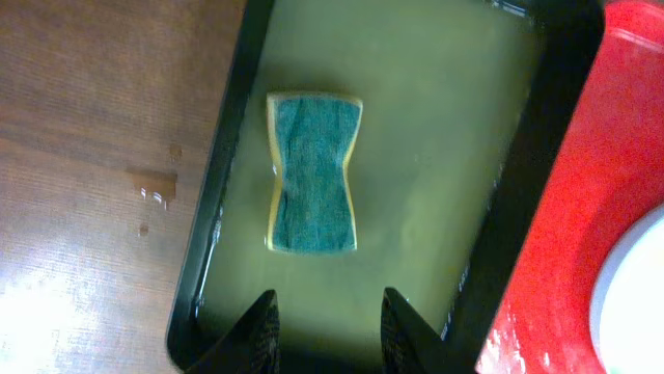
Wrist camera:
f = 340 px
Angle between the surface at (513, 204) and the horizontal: 78°
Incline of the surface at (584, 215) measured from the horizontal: 1°
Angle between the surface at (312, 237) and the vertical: 88°
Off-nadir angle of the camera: 10°
